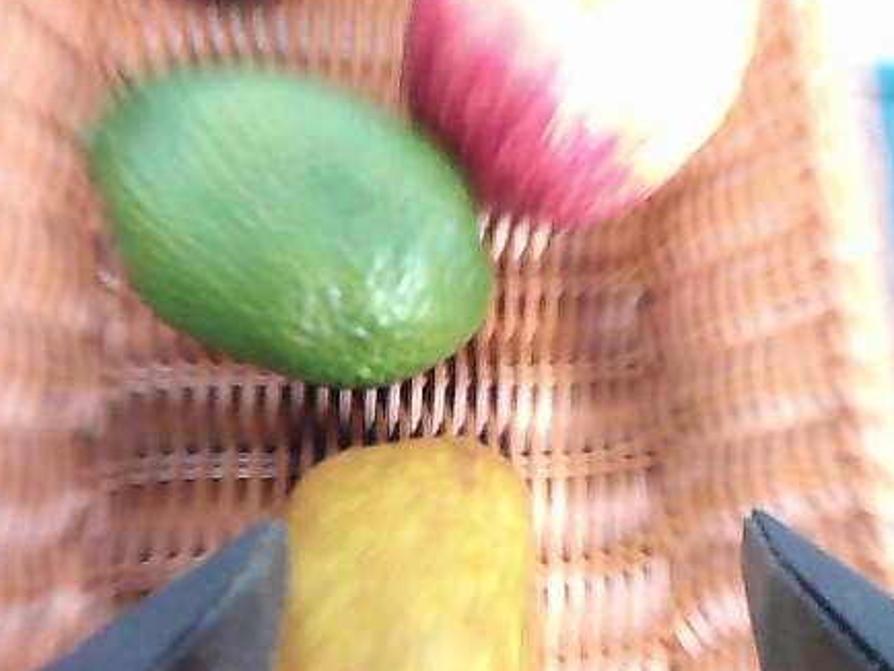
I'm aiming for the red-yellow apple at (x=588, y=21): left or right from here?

That's right.

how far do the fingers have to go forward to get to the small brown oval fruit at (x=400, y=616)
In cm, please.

It's 3.0 centimeters.

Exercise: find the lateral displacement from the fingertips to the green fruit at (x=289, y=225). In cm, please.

4.4 centimeters to the left, more or less.

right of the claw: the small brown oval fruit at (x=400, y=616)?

No

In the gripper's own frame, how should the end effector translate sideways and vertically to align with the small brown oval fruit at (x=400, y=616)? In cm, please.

Move 2.1 centimeters to the left and 3.5 centimeters down.

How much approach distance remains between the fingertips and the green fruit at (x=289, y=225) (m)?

Estimated 0.066 meters.

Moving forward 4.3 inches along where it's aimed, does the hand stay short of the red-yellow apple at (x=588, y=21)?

No

